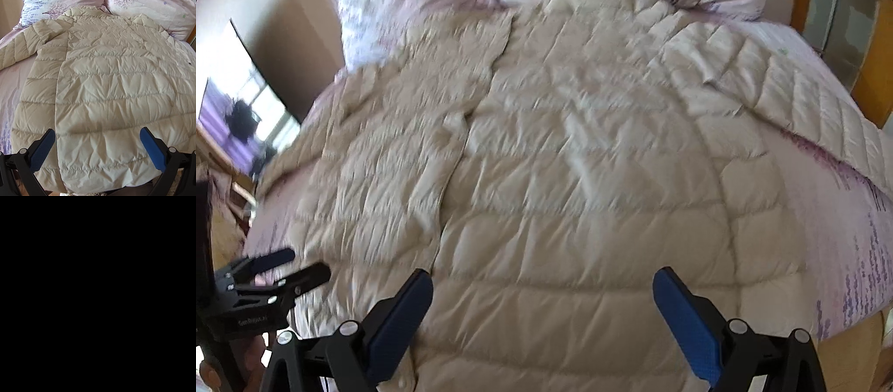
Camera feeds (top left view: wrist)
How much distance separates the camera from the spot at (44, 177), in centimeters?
around 9.4 cm
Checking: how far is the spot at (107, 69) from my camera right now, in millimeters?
around 177 mm
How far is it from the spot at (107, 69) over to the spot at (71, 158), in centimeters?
around 15.3 cm
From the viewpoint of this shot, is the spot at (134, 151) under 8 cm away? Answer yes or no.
no
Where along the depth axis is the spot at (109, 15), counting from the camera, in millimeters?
around 328 mm
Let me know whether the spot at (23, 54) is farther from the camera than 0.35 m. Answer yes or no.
no
